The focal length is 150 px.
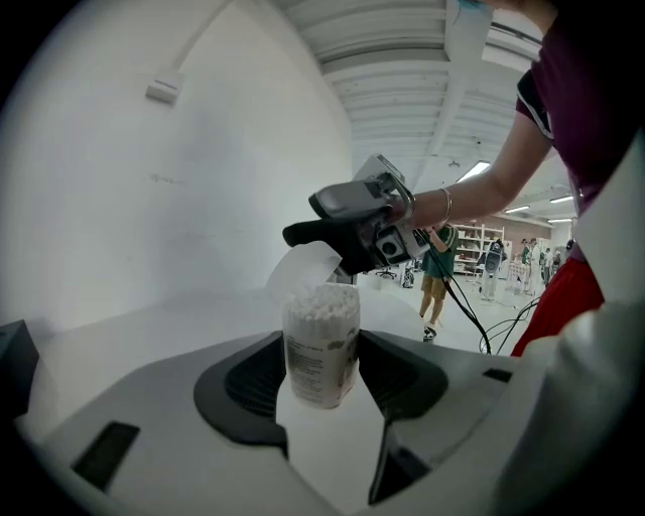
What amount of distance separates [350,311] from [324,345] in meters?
0.02

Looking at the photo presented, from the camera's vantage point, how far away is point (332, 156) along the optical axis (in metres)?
1.23

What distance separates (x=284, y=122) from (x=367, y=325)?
94.3 centimetres

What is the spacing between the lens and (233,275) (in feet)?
1.60

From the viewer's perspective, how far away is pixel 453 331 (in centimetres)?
171.4

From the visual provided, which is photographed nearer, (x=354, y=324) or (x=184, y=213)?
(x=354, y=324)

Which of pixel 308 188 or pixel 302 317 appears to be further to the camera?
pixel 308 188

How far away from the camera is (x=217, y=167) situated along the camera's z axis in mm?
381

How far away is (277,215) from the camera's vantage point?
67.9cm

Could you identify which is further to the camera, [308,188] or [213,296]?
[308,188]

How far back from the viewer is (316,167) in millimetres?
991

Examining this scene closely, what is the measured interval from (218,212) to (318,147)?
0.94 m

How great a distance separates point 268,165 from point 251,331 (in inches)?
25.10

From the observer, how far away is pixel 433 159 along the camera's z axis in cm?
228.4

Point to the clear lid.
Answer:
(299, 274)

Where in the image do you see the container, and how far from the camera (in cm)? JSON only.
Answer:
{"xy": [323, 344], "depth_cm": 7.4}

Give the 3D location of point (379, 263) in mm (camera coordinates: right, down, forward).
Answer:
(80, 8, 205)

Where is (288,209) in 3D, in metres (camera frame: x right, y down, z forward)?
(-0.173, -0.250, 0.752)

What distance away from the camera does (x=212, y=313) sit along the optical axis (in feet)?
0.95
